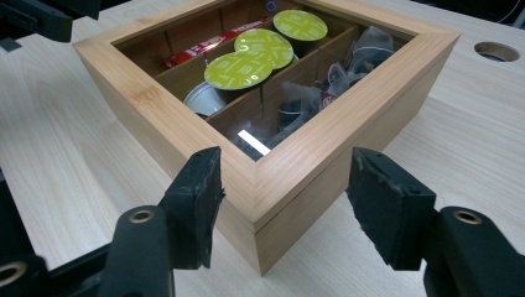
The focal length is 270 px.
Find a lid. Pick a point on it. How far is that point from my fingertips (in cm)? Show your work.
Where the fingertips would meet: pixel (283, 163), depth: about 11.2 cm
Lid: pixel (300, 25), depth: about 25.6 cm
Forward = object depth - fingertip depth = 25.6 - 11.2 = 14.4 cm
Right of the fingertips: about 2.8 cm
Down from the fingertips: about -12.4 cm
Distance = sqrt(forward^2 + right^2 + down^2) = sqrt(14.4^2 + 2.8^2 + (-12.4)^2) = 19.2 cm
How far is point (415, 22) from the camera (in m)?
0.232
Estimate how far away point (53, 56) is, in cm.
38.7
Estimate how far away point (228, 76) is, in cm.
20.0
